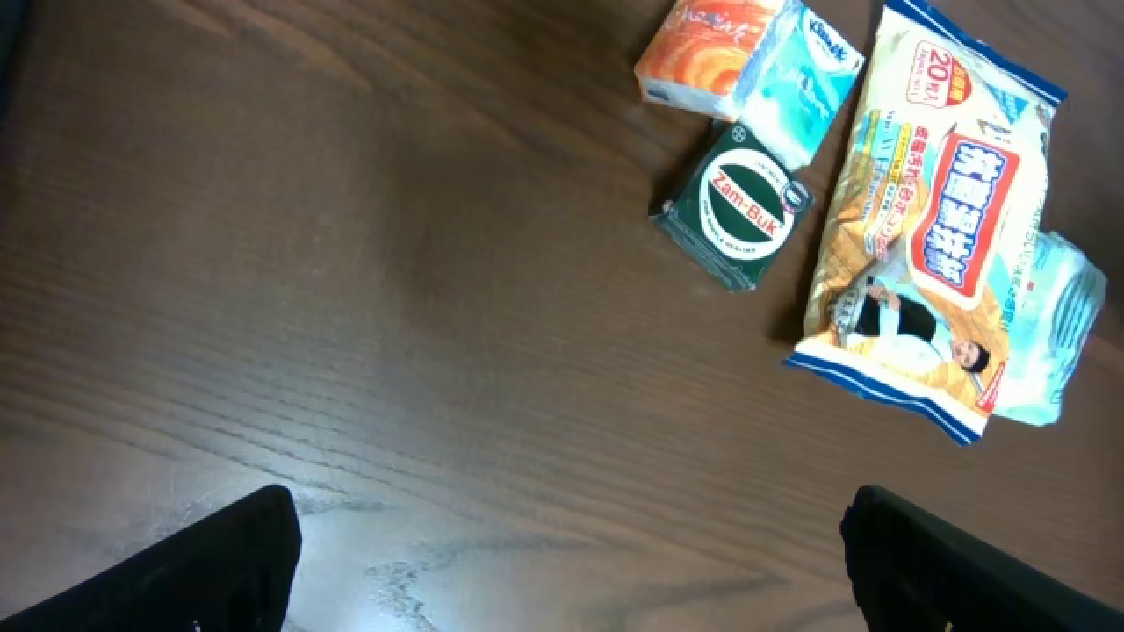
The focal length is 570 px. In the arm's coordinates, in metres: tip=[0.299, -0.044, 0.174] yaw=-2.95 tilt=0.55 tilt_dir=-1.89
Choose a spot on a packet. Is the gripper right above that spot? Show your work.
Packet: pixel (931, 234)
Where the gripper would land: (450, 394)
Gap right in the image: about 0.241 m
Gap up in the image: about 0.083 m
Image right, in the arm's axes = (cos(yaw), sin(yaw)) = (cos(-2.95), sin(-2.95)) = (-0.982, -0.190)
Image up, in the arm's axes = (-sin(yaw), cos(yaw)) = (0.190, -0.982)
Move = gap right * image right + gap up * image up = 0.241 * (-0.982, -0.190) + 0.083 * (0.190, -0.982) = (-0.221, -0.127) m
Goal = tip + move = (0.299, -0.044) + (-0.221, -0.127) = (0.078, -0.171) m
Length of the move = sqrt((-0.221)^2 + (-0.127)^2) = 0.255 m
Lined up (within 0.02 m)? 0.255 >= 0.02, so no
